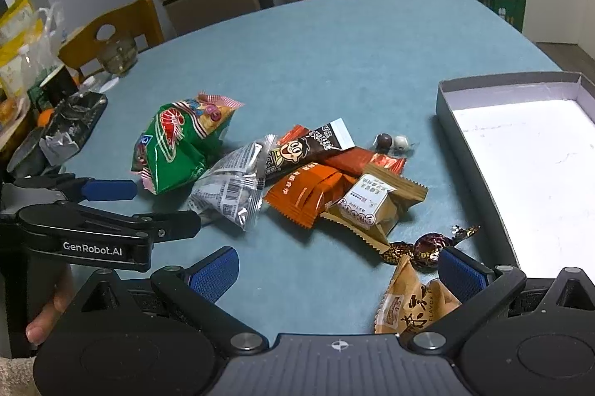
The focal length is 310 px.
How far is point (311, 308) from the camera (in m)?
0.202
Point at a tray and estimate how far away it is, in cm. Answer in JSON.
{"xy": [567, 185], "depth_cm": 21.9}
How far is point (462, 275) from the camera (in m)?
0.103
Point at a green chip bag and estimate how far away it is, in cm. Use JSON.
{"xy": [179, 144], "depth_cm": 27.3}
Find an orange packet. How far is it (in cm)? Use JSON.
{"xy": [303, 193], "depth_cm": 23.5}
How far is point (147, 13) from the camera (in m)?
0.618
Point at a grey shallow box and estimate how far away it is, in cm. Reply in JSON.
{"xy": [504, 88], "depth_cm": 28.7}
